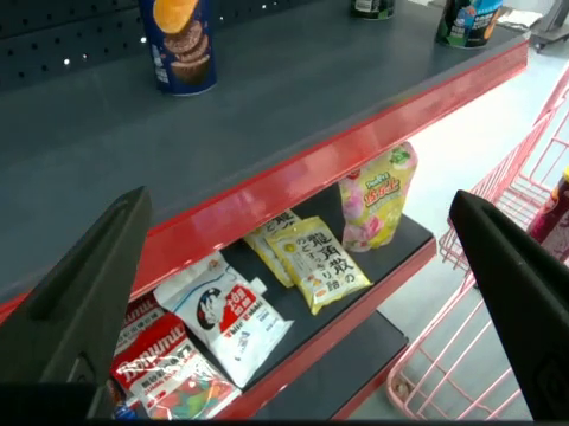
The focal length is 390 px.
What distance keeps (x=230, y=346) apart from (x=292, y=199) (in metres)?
0.356

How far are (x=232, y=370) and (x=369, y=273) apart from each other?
0.310m

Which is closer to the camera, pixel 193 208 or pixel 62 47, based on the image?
pixel 193 208

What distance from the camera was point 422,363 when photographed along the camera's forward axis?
107.6 centimetres

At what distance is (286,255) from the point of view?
737mm

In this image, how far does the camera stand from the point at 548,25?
2925mm

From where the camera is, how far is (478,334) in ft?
3.814

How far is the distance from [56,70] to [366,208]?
0.525 m

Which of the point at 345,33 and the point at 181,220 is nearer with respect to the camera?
the point at 181,220

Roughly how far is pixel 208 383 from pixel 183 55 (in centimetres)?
45.8

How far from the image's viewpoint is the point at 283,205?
0.341 meters

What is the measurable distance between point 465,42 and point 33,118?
0.507 meters

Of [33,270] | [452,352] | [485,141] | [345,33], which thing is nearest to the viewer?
[33,270]

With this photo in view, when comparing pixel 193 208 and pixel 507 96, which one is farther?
pixel 507 96

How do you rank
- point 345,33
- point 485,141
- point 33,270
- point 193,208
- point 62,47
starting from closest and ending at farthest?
point 33,270 → point 193,208 → point 62,47 → point 345,33 → point 485,141

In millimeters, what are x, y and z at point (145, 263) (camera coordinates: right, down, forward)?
(-101, 37, 276)

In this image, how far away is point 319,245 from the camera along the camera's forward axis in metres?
0.760

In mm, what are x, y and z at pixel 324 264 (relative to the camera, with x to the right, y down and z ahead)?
(73, 99, 727)

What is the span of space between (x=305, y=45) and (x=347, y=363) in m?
0.790

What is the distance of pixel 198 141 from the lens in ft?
1.144

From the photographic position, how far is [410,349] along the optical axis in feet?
3.300

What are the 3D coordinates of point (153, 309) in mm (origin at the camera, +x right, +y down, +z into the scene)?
(-222, 164, 643)

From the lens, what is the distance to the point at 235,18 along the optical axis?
0.566 metres
